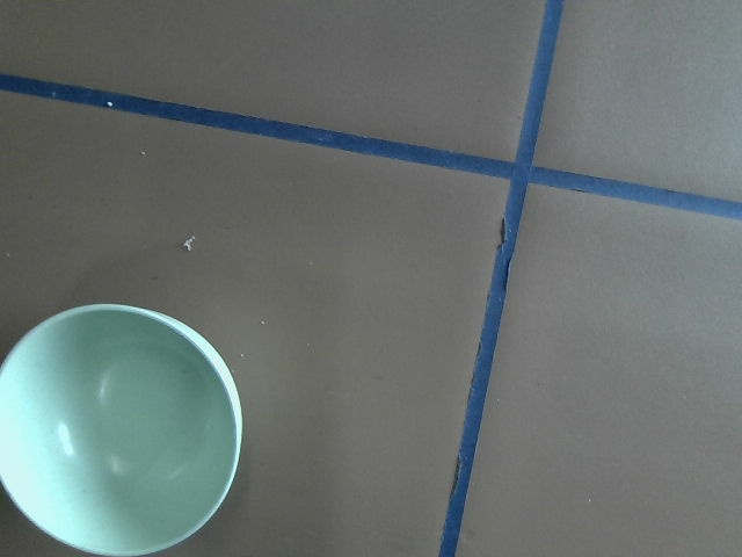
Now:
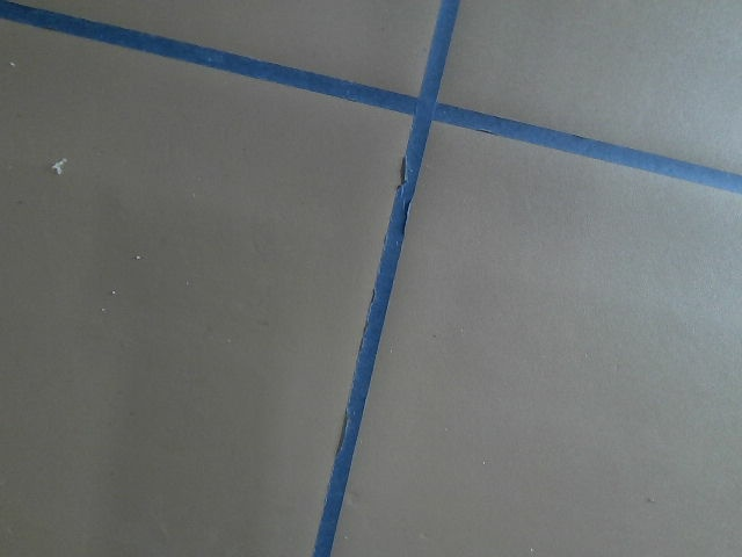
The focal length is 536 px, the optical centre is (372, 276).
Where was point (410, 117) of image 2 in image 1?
[508, 181]
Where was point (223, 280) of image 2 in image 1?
[339, 339]
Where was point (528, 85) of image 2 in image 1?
[618, 144]
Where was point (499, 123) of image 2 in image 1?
[592, 182]
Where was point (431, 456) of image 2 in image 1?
[539, 496]
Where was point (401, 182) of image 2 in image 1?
[501, 242]
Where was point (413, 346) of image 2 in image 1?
[518, 393]
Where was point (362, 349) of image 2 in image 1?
[470, 398]
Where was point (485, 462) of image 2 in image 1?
[590, 500]
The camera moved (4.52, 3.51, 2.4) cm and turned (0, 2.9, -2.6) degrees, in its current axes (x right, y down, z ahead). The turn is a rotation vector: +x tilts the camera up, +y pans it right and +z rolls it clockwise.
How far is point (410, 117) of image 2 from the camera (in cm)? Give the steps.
Same point in image 1: (508, 181)
Lens distortion: small
Corrected for the turn = (508, 181) rotated by (0, -2.9, 2.6) degrees = (484, 188)
Parallax in x = 484 − 410 = 74 px
Pixels from centre = 484 − 372 = 112 px
Depth = (focal length × move right − pixels from centre × move ahead) ÷ parallax = (536 × 4.52 − 112 × 2.4) ÷ 74 = (2422.72 − 268.8) ÷ 74 = 2153.92 ÷ 74 = 29.1 cm
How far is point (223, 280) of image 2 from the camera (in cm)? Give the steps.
Same point in image 1: (339, 339)
Lens distortion: small
Corrected for the turn = (339, 339) rotated by (0, -2.9, 2.6) degrees = (309, 337)
Parallax in x = 309 − 223 = 86 px
Pixels from centre = 309 − 372 = -63 px
Depth = (focal length × move right − pixels from centre × move ahead) ÷ parallax = (536 × 4.52 − (-63) × 2.4) ÷ 86 = (2422.72 − (-151.2)) ÷ 86 = 2573.92 ÷ 86 = 29.9 cm
